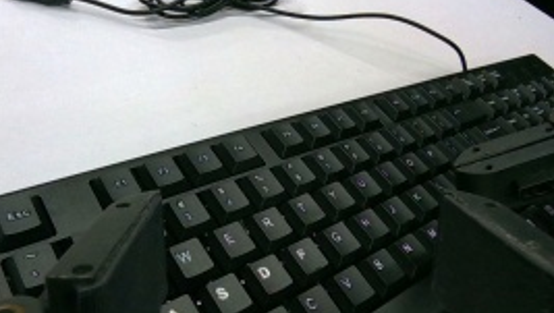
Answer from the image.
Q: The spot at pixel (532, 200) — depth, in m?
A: About 0.187 metres.
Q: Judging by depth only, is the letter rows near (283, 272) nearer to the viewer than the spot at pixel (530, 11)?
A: Yes.
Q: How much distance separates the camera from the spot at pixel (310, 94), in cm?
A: About 29.7 centimetres.
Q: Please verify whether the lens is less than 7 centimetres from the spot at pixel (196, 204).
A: No.
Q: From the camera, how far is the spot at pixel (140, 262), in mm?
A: About 84 millimetres.
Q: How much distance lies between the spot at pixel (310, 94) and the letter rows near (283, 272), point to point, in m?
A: About 0.154 metres.
